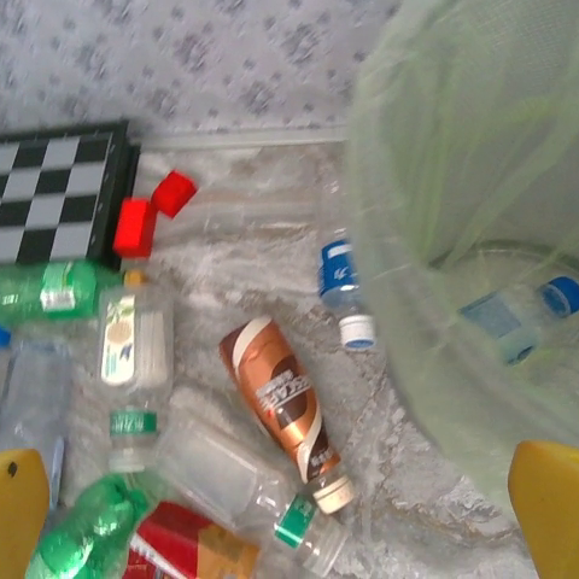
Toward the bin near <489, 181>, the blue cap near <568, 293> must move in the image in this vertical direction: up.
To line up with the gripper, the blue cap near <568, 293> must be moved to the left in this image.
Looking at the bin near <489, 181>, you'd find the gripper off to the left in this shot.
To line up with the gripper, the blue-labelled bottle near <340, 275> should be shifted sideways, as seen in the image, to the left.
